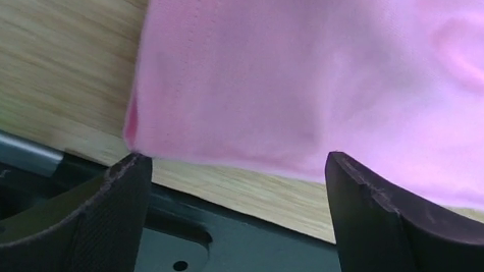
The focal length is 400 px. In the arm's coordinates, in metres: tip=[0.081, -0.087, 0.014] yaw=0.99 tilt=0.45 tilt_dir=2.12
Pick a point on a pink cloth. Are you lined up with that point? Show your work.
Pink cloth: pixel (374, 13)
Spot straight below the gripper: (236, 150)
Offset right in the picture ≈ 0.050 m
Offset up in the picture ≈ 0.052 m
Picture right, in the arm's axes = (cos(yaw), sin(yaw)) = (cos(0.99), sin(0.99)) = (0.549, 0.836)
Picture up, in the arm's axes = (-sin(yaw), cos(yaw)) = (-0.836, 0.549)
Move = offset right × picture right + offset up × picture up = 0.050 × (0.549, 0.836) + 0.052 × (-0.836, 0.549) = (-0.016, 0.070) m
Goal = tip + move = (0.081, -0.087) + (-0.016, 0.070) = (0.065, -0.017) m
Length of the move = √((-0.016)² + 0.070²) = 0.072 m
Lined up (within 0.02 m)? 0.072 ≥ 0.02, so no
